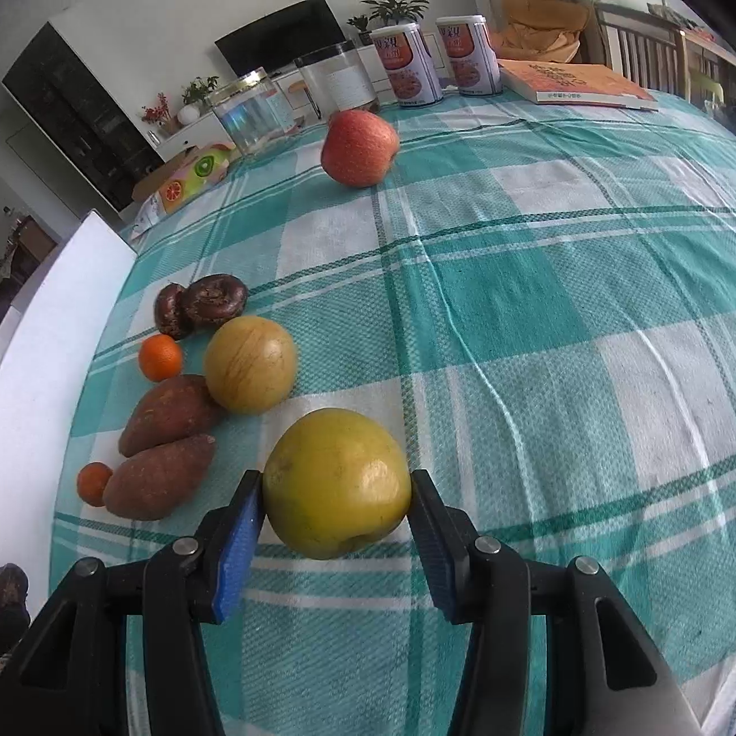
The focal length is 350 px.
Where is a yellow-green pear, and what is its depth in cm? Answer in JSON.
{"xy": [336, 491], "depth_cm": 9.5}
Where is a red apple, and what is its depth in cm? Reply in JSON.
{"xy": [358, 149], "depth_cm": 21.8}
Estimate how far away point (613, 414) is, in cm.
11.5
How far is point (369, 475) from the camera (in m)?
0.096
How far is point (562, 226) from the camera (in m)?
0.167
